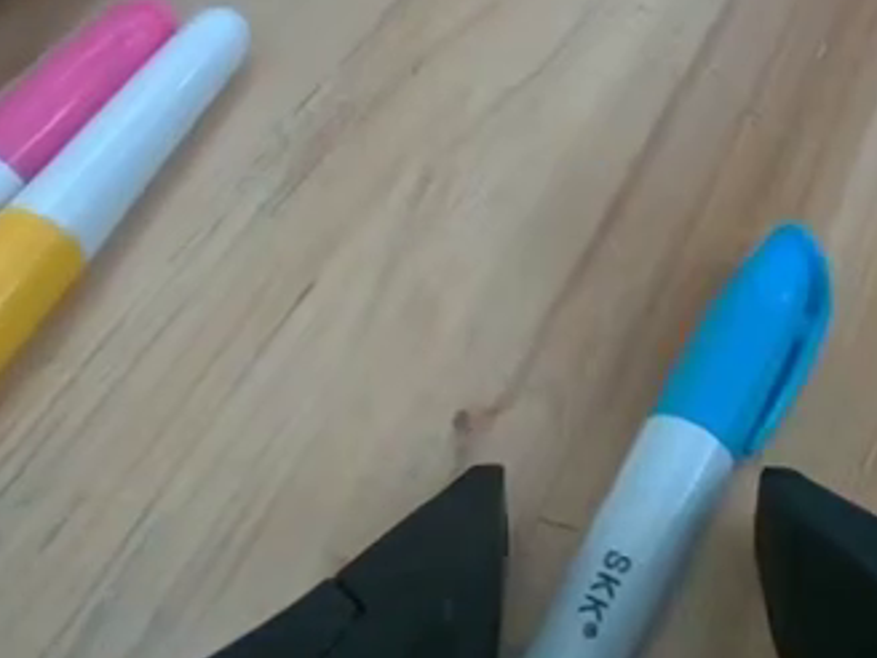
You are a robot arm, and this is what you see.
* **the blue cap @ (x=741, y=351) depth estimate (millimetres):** 116
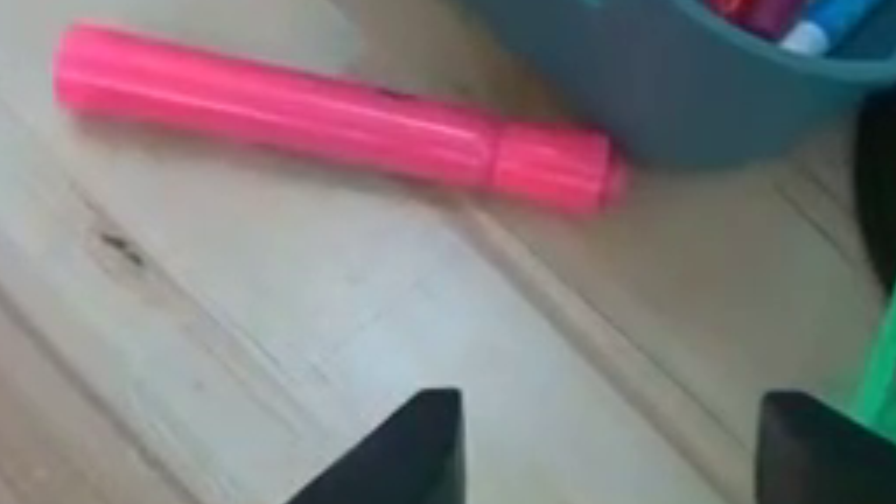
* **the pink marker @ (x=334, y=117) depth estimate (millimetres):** 236
